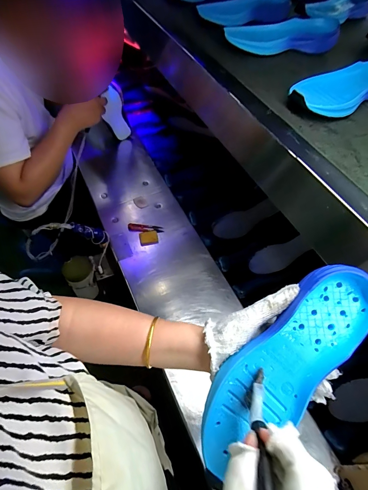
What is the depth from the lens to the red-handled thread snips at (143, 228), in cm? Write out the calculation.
Edge pixels: (127, 227), (163, 229)
Actual size across the view ≈ 10.5 cm
Apparent size = √((163 - 127)² + (229 - 227)²) = 36 px
Focal length ≈ 300 px
Depth = focal length × actual size / apparent size = 300 × 10.5 / 36 = 87.5 cm
